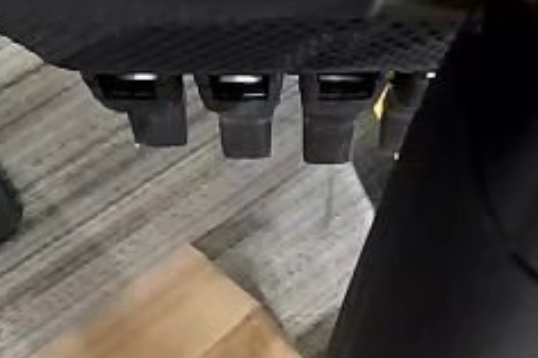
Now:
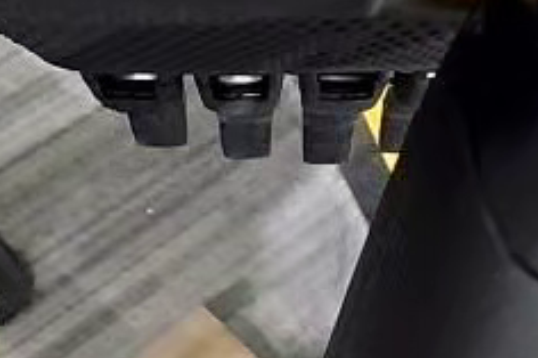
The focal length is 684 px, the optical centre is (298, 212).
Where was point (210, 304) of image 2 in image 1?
[197, 242]
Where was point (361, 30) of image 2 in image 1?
on the gripper
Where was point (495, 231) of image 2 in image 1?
on the gripper
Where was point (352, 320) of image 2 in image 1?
on the gripper
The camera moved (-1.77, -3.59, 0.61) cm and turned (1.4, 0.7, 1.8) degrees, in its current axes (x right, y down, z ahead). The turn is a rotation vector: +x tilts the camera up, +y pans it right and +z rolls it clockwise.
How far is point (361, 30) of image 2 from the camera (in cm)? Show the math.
In image 1: it moves with the camera, so can't triangulate
Depth ≈ 9.2 cm
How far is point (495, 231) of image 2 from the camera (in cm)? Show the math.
In image 1: it moves with the camera, so can't triangulate
Depth ≈ 5.9 cm
